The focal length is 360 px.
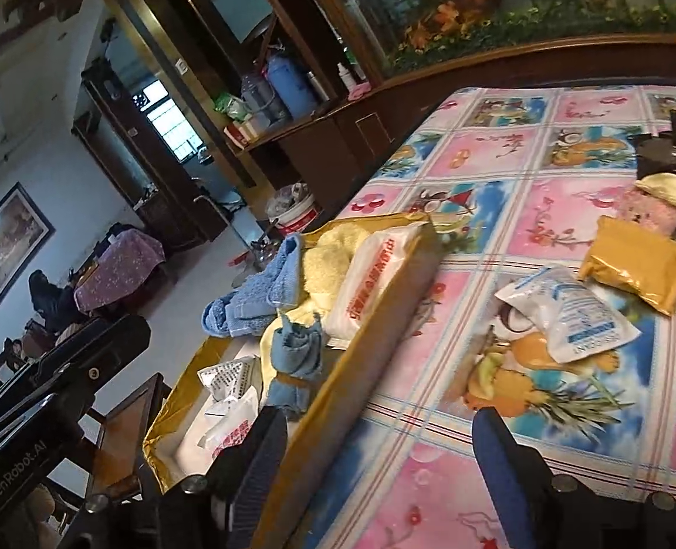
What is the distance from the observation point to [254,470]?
84 mm

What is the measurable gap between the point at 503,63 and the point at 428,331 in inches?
47.48

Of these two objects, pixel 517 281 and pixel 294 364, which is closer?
pixel 517 281

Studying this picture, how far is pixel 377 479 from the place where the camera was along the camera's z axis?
7.45 inches

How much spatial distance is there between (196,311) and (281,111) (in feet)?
5.209

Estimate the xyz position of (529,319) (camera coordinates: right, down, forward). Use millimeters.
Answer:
(127, 28, 215)

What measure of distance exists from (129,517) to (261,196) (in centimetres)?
239.5

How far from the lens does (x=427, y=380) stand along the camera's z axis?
22.5cm

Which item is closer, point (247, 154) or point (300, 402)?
point (300, 402)

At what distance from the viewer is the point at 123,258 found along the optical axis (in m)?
3.098

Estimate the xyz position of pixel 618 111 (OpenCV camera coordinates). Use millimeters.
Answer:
(371, -244, 350)

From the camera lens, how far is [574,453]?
138 millimetres

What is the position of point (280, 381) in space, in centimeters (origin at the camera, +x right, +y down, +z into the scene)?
(-4.4, 7.8, 25.7)

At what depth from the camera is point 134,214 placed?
14.512 feet

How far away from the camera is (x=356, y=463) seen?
0.205 metres

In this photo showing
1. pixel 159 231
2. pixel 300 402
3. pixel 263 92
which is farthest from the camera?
pixel 159 231

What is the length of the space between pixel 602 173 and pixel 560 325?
21.3cm

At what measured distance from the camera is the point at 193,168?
13.968 feet

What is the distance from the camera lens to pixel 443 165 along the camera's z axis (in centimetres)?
44.5

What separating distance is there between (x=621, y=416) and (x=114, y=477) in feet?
3.896

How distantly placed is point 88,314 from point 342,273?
3.599 meters

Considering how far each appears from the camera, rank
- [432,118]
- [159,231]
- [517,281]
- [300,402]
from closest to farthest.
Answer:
[517,281]
[300,402]
[432,118]
[159,231]
